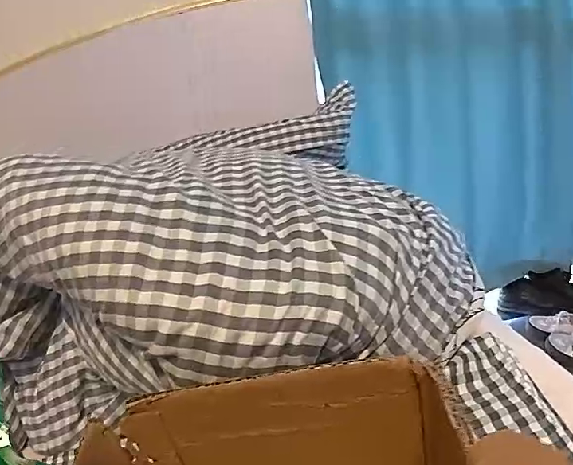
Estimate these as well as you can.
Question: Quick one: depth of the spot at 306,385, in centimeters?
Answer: 31.6 cm

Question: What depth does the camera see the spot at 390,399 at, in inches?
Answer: 12.3 in

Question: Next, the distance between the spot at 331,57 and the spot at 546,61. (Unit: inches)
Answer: 27.7 in

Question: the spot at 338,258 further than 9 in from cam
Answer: Yes

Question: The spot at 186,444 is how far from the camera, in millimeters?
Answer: 335 mm

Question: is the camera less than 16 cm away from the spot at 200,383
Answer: No

